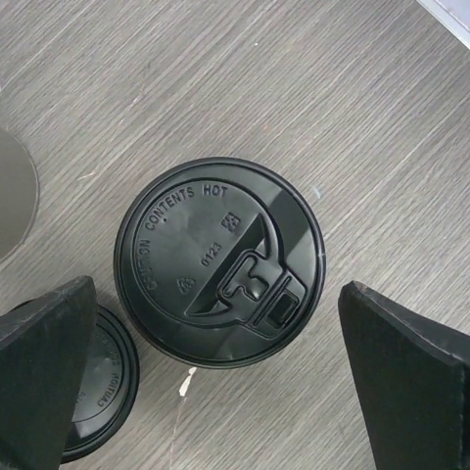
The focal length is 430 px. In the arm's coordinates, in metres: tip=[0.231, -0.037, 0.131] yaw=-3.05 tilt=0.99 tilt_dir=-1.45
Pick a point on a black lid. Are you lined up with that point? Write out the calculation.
Black lid: pixel (217, 263)
Spot straight below the gripper: (220, 291)
Error right in the image ≈ -0.001 m
Error up in the image ≈ 0.011 m
Image right, in the arm's axes = (cos(yaw), sin(yaw)) = (cos(-3.05), sin(-3.05)) = (-0.996, -0.091)
Image up, in the arm's axes = (-sin(yaw), cos(yaw)) = (0.091, -0.996)
Move = error right · image right + error up · image up = -0.001 · (-0.996, -0.091) + 0.011 · (0.091, -0.996) = (0.002, -0.011) m
Goal = tip + move = (0.231, -0.037) + (0.002, -0.011) = (0.233, -0.048) m
Length of the move = √(0.002² + (-0.011)²) = 0.011 m
Lined up (within 0.02 m)? 0.011 < 0.02, so yes
